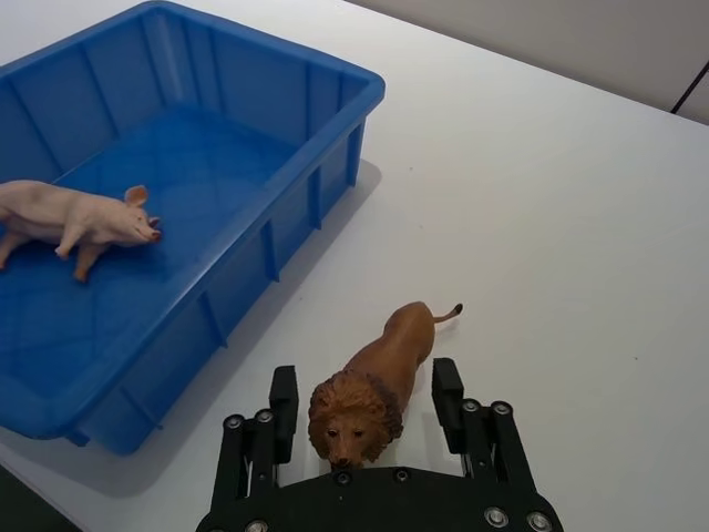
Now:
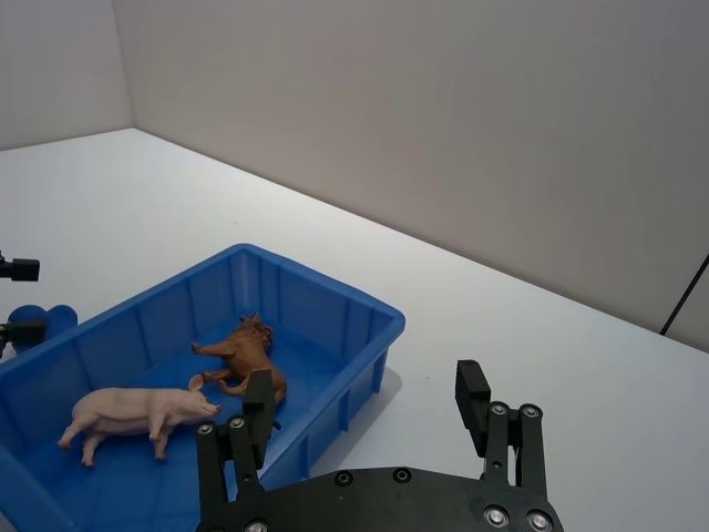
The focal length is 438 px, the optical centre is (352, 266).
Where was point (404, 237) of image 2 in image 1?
[373, 13]
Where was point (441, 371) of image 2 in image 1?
[426, 161]
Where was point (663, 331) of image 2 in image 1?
[674, 110]
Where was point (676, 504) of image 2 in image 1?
[678, 278]
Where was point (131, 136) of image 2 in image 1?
out of view
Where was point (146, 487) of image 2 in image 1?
[79, 304]
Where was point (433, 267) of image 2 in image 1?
[410, 47]
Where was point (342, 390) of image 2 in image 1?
[310, 167]
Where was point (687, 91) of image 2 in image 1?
out of view
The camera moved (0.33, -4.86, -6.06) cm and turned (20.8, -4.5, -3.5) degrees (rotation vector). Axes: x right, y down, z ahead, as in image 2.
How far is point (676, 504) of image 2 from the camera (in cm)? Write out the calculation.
Match in image 1: (678, 278)
Lens distortion: small
With the camera's turn undone = (678, 278) rotated by (-20.8, 4.5, 3.5) degrees = (763, 479)
Parallax in x = 763 - 676 = 87 px
Pixels from centre = 763 - 352 = 411 px
Depth = (focal length × move right - pixels from centre × move ahead) / parallax = (438 × 0.33 - 411 × (-6.06)) / 87 = (144.54 - (-2490.66)) / 87 = 2635.2 / 87 = 30.3 cm
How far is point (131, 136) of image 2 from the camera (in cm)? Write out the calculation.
Match in image 1: out of view, so can't triangulate
Depth by eye ≈ 83.4 cm
